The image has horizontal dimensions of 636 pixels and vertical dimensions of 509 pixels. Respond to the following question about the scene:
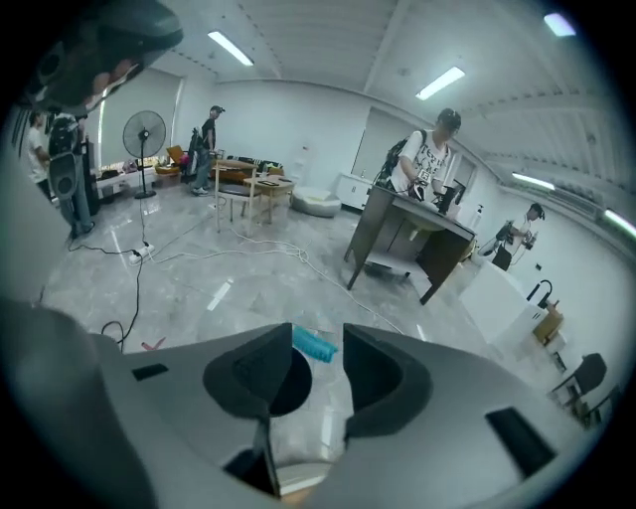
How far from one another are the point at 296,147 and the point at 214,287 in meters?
3.36

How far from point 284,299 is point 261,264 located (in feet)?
1.17

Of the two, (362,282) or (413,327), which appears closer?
(413,327)

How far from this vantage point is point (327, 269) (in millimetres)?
1229

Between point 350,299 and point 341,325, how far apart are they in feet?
0.77

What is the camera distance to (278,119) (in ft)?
8.74

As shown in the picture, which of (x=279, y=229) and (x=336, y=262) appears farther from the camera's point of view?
(x=279, y=229)

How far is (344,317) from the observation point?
85.7cm

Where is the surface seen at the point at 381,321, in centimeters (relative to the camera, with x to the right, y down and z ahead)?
(42.2, 45.2, 88.2)

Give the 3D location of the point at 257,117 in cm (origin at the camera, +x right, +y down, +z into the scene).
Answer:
(-136.0, -312.8, 264.0)

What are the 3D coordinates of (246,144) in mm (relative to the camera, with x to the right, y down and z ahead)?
(-1674, -2598, 2954)

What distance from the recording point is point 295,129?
2755mm

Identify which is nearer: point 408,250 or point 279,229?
point 408,250

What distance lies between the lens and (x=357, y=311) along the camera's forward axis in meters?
0.92

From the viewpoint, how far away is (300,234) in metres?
1.68

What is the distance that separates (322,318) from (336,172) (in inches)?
126.83

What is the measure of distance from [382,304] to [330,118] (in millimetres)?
3621

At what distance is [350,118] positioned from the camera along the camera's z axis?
253.7cm

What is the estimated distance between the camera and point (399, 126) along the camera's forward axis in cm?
247.7

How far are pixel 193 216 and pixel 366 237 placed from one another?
186.3 cm

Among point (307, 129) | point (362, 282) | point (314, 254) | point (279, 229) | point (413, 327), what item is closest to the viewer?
point (413, 327)

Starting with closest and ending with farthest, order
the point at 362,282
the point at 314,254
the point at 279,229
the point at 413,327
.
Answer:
the point at 413,327
the point at 362,282
the point at 314,254
the point at 279,229

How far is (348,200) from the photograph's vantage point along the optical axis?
3.10 metres
